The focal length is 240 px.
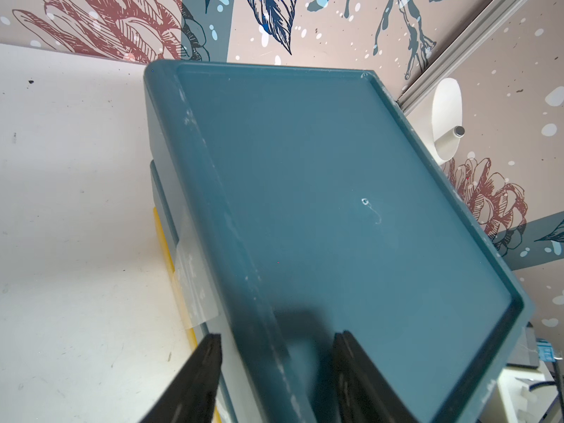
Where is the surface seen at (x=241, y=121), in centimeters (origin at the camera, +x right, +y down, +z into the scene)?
(-2.2, -4.5, 12.6)

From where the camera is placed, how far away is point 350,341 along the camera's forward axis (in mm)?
87

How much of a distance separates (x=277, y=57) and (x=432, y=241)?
509 mm

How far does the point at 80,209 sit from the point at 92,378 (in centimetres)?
17.0

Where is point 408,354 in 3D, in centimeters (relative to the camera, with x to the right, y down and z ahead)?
(5.7, 6.1, 11.0)

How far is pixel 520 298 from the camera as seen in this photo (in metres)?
0.16

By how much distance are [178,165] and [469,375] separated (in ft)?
0.55

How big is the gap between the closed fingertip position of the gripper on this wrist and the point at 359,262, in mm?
54

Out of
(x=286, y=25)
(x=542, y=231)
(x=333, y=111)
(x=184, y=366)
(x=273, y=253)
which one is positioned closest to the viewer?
(x=184, y=366)

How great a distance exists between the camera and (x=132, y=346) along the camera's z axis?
24.6 cm

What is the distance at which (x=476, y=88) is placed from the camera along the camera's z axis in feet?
2.01

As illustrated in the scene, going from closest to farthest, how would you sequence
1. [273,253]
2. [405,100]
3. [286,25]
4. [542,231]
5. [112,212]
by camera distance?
[273,253], [112,212], [286,25], [542,231], [405,100]

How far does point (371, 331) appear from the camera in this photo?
0.349ft

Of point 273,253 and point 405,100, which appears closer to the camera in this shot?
point 273,253

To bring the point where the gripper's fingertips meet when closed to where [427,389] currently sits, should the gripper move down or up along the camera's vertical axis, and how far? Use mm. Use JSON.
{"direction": "down", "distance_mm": 25}

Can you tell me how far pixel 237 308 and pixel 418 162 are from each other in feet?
0.56

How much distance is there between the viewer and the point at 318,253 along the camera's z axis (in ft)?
0.37

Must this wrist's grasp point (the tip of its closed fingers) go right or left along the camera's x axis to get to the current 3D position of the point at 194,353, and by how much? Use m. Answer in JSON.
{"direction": "left", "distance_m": 0.029}

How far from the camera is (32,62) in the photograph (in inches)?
12.69

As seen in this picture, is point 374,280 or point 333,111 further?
point 333,111

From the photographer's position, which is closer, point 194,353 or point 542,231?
point 194,353

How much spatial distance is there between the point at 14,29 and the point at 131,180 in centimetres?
28.7

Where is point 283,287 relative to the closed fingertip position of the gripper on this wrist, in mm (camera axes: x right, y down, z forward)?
(2, -20, 2)

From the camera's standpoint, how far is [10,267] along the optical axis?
0.759 ft

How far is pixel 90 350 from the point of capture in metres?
0.23

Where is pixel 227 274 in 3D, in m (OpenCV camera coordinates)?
(-0.019, 0.020, 0.083)

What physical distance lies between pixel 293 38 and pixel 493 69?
0.50 metres
